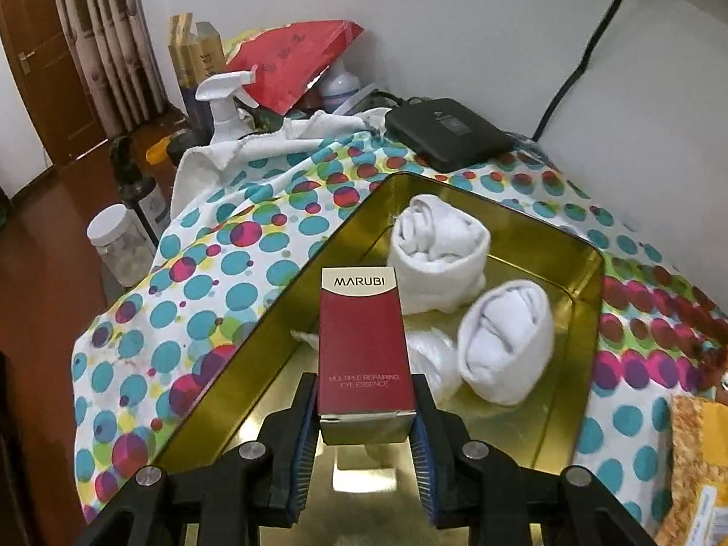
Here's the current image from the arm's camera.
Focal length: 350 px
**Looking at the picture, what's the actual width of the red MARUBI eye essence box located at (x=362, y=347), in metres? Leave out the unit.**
0.028

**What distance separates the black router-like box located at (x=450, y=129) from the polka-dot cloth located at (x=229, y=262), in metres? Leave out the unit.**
0.251

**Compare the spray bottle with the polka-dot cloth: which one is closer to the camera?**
polka-dot cloth

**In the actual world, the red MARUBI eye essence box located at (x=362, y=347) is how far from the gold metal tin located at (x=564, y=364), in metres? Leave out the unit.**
0.148

